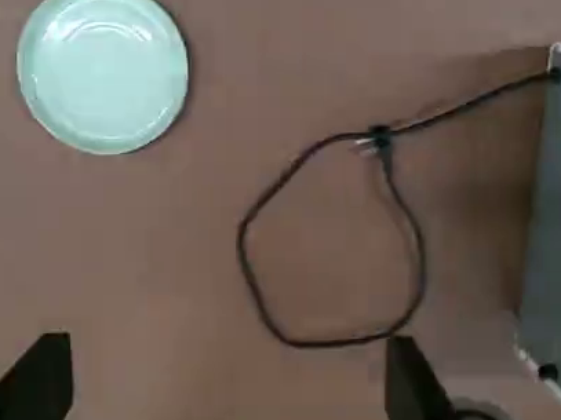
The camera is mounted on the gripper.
I need to know if the spot at (332, 37) is closer than 12 in to the camera. no
How much is the distance from the spot at (203, 263) to the spot at (279, 343) in inches? Tell me briefly. About 5.6 in.
For the log: distance between the spot at (503, 226) and the spot at (229, 90) in inches? Tell me briefly. They're about 14.4 in apart.
depth from camera for the spot at (400, 309)
Report lengths in inches. Tell me briefly. Estimated at 26.8 in.
Say the depth of the spot at (524, 110). Report lengths in inches. Tell me briefly. About 24.2 in from the camera.
From the camera, how far is the spot at (229, 90) in inches? Tell me briefly. 23.4 in from the camera.
Find the depth of the spot at (503, 226). Report lengths in inches. Tell me briefly. Roughly 25.8 in.
